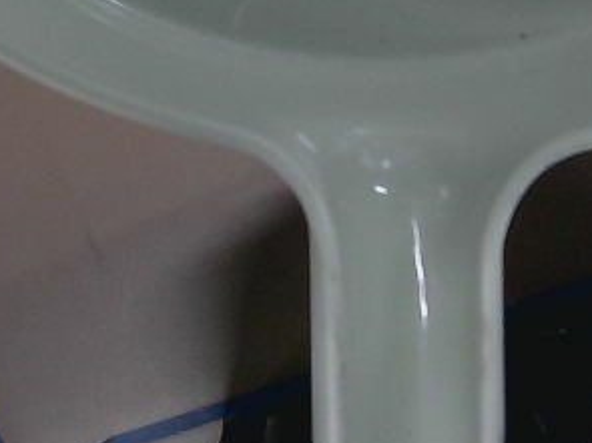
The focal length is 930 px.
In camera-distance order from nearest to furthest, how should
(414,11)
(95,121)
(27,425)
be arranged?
(414,11)
(95,121)
(27,425)

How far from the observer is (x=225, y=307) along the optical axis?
44.9 cm

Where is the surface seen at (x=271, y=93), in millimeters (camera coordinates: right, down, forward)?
(-4, -23, 165)

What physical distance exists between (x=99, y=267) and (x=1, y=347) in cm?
6.4

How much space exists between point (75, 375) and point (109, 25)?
1.014ft

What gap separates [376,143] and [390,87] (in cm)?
2.9

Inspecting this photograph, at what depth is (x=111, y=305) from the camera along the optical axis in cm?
44.7

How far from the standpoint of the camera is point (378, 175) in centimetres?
14.8

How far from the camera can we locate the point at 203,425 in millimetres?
476

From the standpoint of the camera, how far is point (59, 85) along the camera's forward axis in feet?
0.484

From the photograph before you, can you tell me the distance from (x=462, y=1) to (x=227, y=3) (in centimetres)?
5.0

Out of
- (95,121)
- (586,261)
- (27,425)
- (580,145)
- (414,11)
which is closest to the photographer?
(580,145)

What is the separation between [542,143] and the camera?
14.6 centimetres

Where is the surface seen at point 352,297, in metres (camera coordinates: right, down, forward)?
(0.009, 0.011, 0.142)

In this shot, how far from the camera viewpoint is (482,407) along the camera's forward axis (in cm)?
13.6

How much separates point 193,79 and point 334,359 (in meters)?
0.058

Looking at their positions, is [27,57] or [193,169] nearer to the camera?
[27,57]

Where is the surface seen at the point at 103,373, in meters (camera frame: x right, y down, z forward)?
(-0.092, 0.073, 0.462)

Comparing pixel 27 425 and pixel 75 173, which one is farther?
pixel 27 425

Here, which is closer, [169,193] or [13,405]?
[169,193]

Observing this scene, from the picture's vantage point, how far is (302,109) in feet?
0.519

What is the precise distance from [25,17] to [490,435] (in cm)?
10.4

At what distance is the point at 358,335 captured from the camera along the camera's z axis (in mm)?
141
